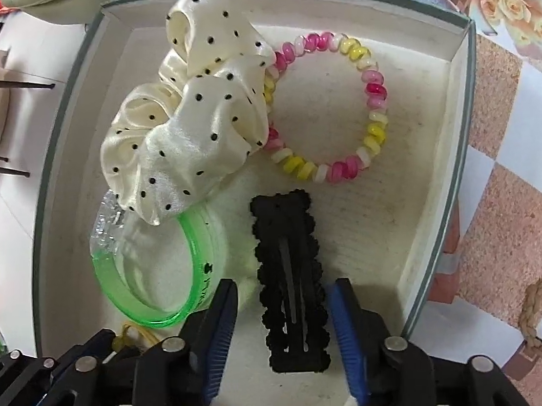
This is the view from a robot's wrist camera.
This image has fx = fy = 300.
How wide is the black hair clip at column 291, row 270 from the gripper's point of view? roughly 2.7 centimeters
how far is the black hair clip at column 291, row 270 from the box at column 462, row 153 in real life roughly 8.3 centimeters
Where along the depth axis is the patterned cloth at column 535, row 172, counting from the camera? roughly 10.7 centimeters
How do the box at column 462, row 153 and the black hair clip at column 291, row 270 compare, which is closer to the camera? the box
